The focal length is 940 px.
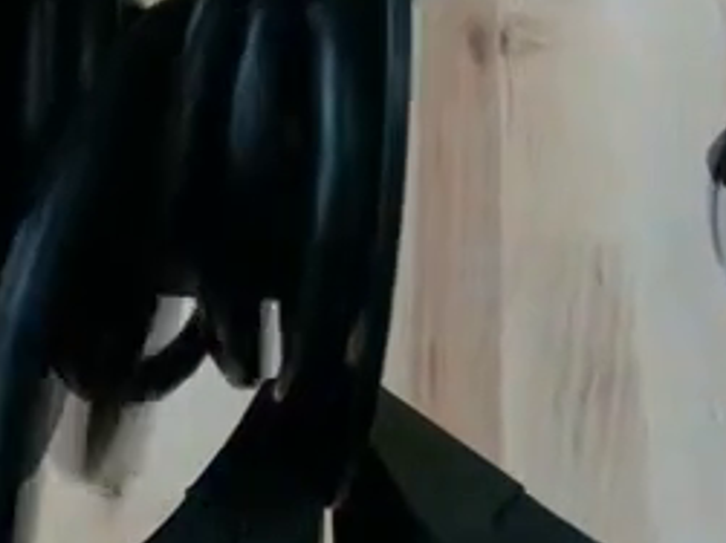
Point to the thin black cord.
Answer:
[255, 140]

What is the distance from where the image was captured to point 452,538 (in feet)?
0.225

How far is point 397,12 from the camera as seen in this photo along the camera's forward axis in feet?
0.290

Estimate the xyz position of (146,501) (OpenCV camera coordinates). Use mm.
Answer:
(-64, 68, 271)

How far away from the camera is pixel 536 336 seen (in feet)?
1.038

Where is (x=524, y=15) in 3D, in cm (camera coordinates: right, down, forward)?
(6.5, -10.5, 39.5)

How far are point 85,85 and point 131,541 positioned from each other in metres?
0.198

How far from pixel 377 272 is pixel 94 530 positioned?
0.686 ft

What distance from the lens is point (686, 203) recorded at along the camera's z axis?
1.159 feet

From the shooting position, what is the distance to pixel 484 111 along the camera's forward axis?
0.366m

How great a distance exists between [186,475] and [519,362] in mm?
112

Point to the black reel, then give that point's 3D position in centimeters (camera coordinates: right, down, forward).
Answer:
(172, 166), at (-1.9, -1.1, 9.2)

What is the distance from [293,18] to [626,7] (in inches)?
13.47

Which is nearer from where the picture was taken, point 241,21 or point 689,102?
point 241,21

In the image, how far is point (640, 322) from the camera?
32.5 cm

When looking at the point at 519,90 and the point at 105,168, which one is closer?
the point at 105,168

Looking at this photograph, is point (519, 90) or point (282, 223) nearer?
point (282, 223)

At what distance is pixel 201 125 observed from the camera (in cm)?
9.1

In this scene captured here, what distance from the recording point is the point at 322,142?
88 mm
